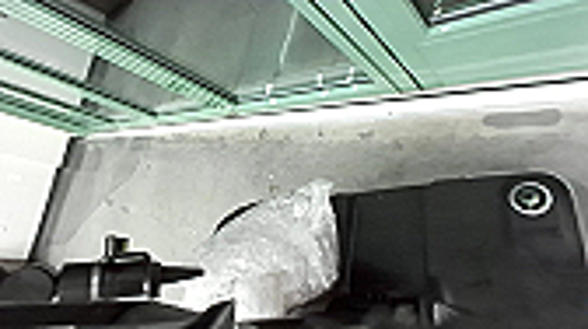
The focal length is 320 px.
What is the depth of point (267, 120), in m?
1.406
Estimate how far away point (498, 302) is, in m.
0.514
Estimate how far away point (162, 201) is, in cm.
185.9
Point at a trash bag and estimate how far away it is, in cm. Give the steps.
Pixel: (267, 257)
Endpoints: (239, 214), (292, 305)
Apparent size = √((292 - 239)² + (305 - 214)²) = 105 px
Real size ≈ 18.3 cm
Distance = focal length · real size / apparent size = 320 · 18.3 / 105 = 55.8 cm
